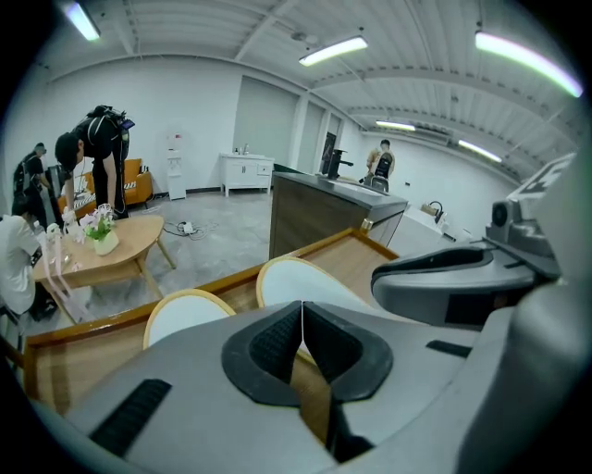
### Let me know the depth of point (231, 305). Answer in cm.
13.9 cm, roughly.

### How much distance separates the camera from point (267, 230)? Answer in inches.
About 66.0 in.

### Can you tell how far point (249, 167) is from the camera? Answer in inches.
96.4 in.

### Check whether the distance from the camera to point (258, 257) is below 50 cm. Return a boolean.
false

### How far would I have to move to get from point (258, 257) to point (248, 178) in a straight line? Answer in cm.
200.0 cm or so.

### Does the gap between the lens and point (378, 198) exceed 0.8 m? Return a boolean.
false

